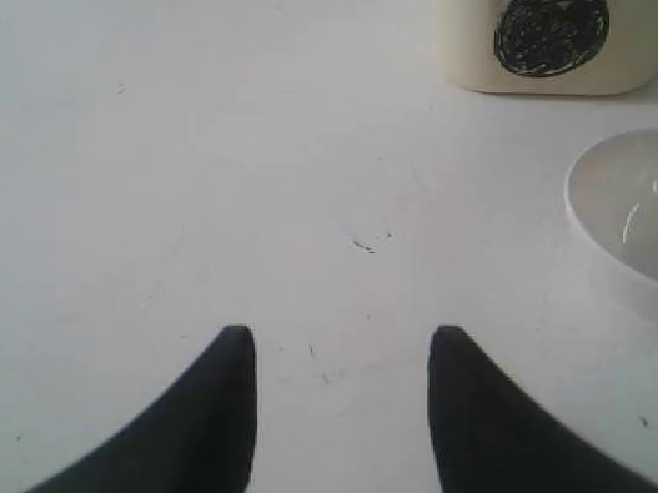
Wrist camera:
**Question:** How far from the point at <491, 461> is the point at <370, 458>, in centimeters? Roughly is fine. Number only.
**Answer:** 17

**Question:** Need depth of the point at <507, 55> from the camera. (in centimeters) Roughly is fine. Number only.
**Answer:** 39

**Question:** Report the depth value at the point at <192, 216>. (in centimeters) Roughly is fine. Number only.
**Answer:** 35

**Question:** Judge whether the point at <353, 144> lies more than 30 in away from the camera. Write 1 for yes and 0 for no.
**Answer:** 0

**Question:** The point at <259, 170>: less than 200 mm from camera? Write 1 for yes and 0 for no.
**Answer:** 0

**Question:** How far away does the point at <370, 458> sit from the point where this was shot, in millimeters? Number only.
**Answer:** 242

